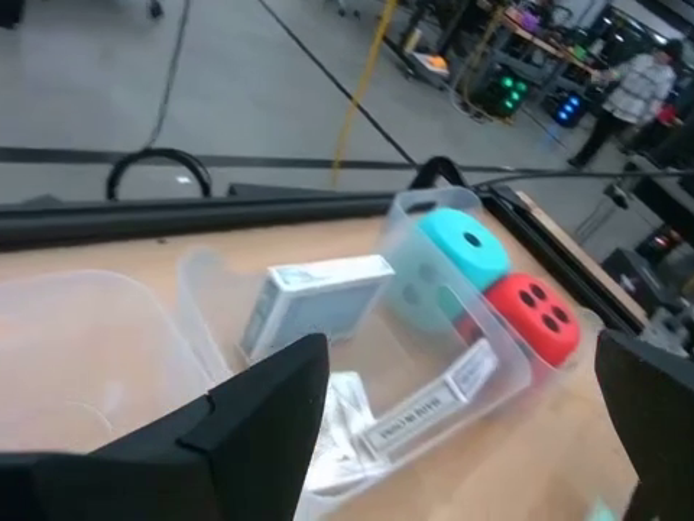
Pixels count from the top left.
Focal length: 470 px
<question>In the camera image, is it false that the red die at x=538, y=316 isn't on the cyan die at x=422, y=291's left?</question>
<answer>no</answer>
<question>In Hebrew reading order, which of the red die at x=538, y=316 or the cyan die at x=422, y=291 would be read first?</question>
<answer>the red die</answer>
